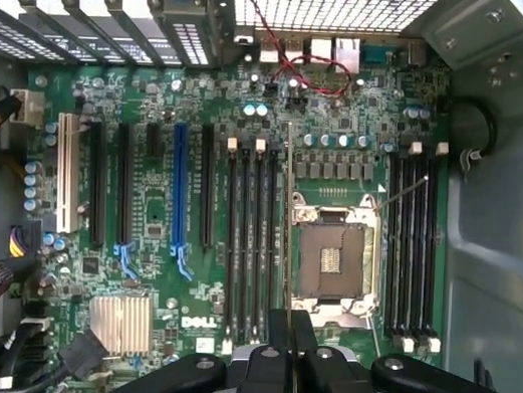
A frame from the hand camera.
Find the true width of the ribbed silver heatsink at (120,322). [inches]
1.8 inches.
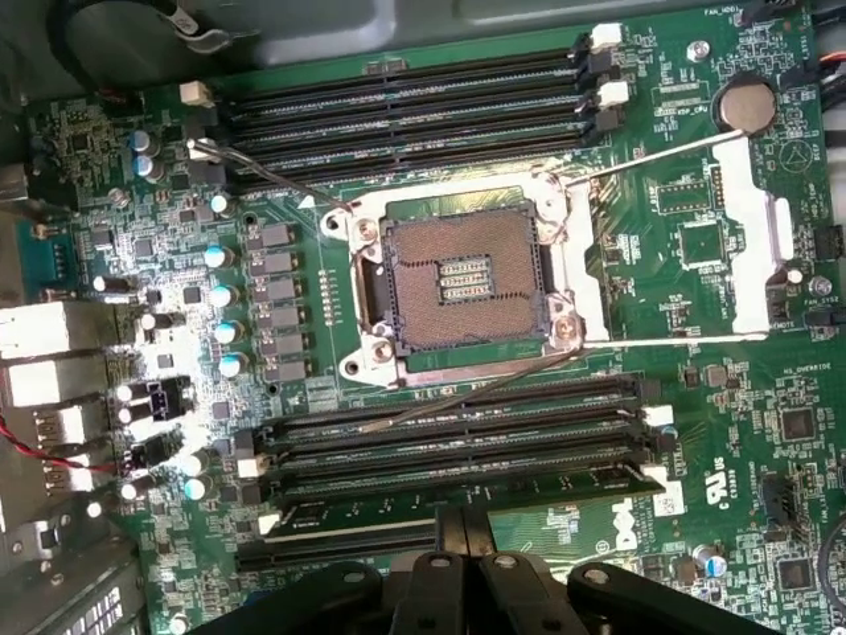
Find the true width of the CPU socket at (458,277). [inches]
2.3 inches.
